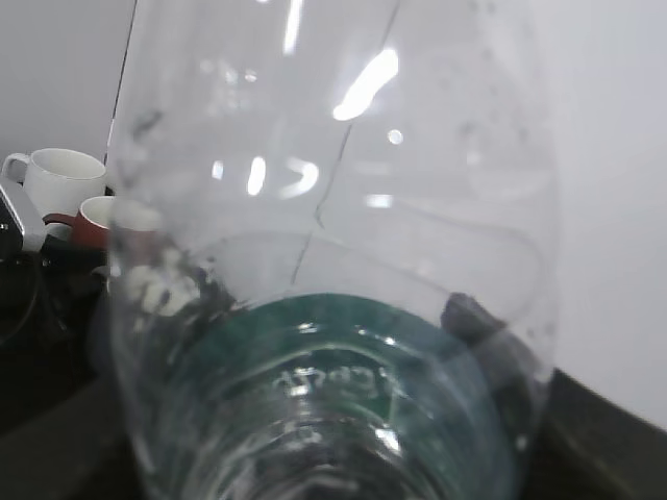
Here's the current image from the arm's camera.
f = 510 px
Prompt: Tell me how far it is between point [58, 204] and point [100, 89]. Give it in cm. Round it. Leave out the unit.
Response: 16

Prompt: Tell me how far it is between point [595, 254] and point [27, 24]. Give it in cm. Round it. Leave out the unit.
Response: 62

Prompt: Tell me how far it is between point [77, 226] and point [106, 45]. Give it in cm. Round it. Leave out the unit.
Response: 23

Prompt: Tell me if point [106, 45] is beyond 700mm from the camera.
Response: nope

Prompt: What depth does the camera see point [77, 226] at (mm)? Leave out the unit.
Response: 483

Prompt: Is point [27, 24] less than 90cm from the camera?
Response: yep

